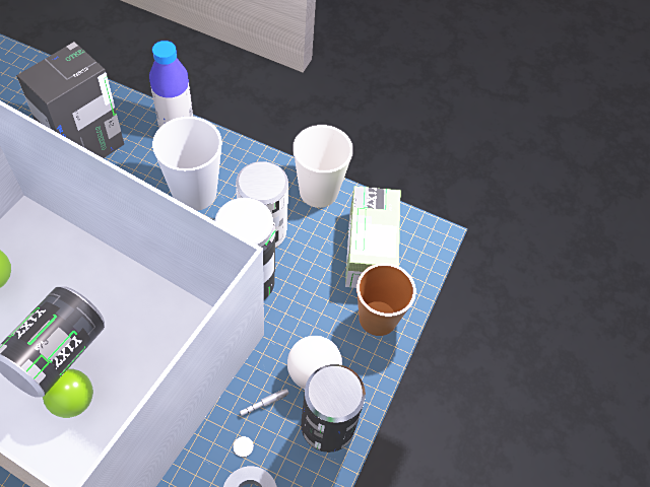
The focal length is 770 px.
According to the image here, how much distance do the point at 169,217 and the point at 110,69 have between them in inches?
59.67

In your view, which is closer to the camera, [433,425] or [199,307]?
[199,307]

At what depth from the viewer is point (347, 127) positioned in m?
2.173

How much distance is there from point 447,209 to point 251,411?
1229 millimetres

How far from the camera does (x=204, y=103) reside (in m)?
2.184

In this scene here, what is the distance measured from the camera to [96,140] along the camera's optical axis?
107.7cm

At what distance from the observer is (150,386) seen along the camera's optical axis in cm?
94.2

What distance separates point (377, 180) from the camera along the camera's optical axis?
82.09 inches

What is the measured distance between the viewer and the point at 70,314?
0.862 metres

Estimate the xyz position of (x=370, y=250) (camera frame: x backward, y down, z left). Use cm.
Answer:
(-98.4, 0.8, -5.8)

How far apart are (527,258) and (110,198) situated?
1.332 meters

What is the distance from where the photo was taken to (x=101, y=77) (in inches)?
39.34

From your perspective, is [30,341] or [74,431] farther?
[74,431]

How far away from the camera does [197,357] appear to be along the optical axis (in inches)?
30.85

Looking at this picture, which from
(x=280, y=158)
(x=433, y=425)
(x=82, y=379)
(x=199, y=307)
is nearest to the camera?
(x=82, y=379)

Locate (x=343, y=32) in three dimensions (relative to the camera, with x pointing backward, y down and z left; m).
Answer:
(-2.362, -0.647, -0.058)

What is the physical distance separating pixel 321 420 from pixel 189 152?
0.441 m
